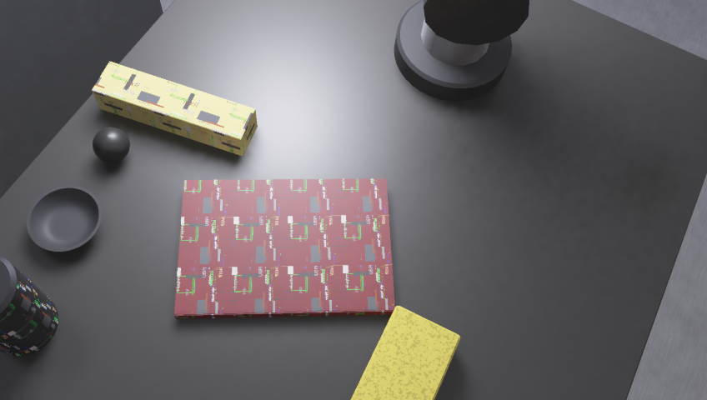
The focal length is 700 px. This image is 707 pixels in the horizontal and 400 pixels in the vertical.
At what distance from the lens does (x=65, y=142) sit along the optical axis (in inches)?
31.57

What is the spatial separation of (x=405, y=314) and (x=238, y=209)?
21.6 cm

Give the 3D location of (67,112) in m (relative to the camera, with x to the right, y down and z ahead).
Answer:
(-0.569, -0.175, 1.388)

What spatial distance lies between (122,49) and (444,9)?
0.939 m

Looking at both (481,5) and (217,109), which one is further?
(217,109)

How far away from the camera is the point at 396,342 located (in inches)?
27.10

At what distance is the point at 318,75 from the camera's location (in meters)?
0.864

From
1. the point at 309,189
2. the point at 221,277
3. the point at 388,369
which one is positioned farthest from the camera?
the point at 309,189

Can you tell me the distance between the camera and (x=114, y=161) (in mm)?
776

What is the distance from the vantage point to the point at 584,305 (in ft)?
2.480

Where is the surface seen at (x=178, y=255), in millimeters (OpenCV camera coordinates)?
(-185, 59, 738)

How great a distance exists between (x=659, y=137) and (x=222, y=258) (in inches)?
21.44

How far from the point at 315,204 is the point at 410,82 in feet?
0.678

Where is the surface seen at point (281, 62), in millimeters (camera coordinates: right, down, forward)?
(-90, -171, 869)

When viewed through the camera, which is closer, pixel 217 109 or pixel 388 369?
pixel 388 369

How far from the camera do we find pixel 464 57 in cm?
82.7

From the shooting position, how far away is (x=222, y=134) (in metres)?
0.777

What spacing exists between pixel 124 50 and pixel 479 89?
0.909 m

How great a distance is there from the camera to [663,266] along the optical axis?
782 mm

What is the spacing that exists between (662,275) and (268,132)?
1.562 feet

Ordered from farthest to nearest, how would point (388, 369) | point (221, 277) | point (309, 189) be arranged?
point (309, 189) → point (221, 277) → point (388, 369)

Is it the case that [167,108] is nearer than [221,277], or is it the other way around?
[221,277]

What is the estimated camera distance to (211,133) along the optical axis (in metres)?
0.784
